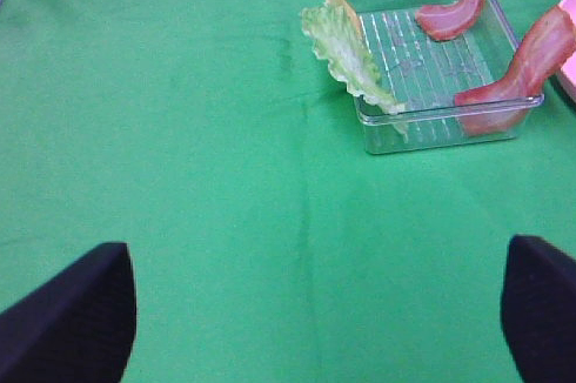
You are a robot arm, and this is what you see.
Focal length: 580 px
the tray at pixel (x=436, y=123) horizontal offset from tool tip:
93 mm right
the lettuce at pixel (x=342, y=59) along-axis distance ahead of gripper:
306 mm
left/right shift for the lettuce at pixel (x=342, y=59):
23 mm right
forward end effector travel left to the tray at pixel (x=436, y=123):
297 mm
